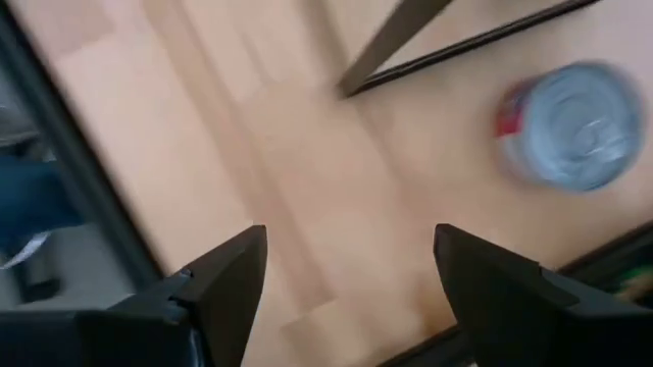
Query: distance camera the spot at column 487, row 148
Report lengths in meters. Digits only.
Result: 0.245
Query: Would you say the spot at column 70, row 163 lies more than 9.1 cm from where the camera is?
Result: yes
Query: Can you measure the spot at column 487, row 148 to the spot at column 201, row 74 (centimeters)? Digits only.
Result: 21.1
